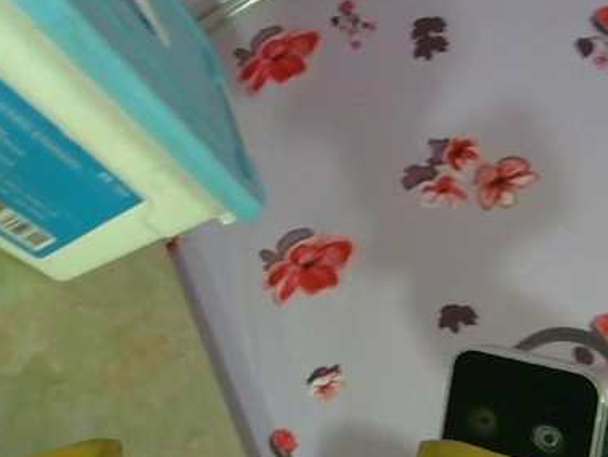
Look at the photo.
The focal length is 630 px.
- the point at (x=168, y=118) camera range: 37.6 cm
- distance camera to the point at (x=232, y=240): 80.6 cm
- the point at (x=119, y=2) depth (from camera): 39.9 cm
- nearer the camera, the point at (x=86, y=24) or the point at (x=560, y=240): the point at (x=86, y=24)
